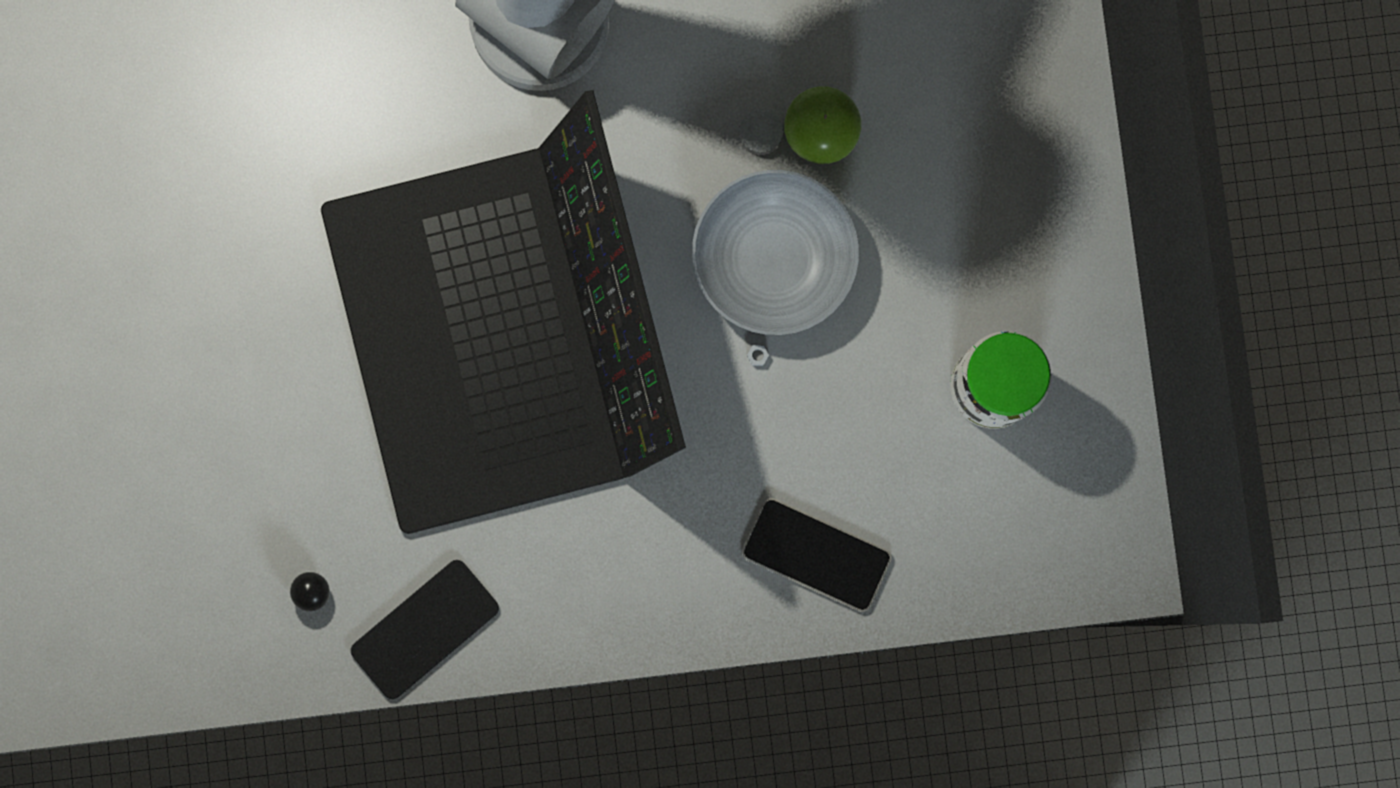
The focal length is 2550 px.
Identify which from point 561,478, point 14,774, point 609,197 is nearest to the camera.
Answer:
point 609,197

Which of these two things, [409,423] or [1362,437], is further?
[1362,437]

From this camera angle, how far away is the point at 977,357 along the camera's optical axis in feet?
8.119

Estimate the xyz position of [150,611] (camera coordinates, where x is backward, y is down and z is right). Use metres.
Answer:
(-2.568, 0.219, -0.553)

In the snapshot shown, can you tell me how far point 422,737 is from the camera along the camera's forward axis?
3.485 metres

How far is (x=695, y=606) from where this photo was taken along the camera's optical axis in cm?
257.7

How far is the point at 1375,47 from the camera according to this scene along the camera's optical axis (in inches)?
141.61

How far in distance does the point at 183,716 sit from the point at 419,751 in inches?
37.36

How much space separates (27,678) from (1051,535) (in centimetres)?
104.2

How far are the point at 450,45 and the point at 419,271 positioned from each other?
0.783 feet

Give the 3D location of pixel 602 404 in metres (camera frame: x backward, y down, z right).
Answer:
(-2.583, 0.011, -0.099)

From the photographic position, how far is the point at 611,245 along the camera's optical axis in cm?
243.2

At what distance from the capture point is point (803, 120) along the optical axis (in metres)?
2.557

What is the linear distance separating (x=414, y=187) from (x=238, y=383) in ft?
0.878

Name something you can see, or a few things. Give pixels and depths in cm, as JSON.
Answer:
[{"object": "ball", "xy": [309, 591], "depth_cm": 253.3}, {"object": "laptop", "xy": [503, 329], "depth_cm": 258.7}]

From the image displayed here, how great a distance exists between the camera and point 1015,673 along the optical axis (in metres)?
3.506

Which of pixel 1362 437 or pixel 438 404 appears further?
pixel 1362 437

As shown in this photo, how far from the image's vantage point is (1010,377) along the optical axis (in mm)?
2473
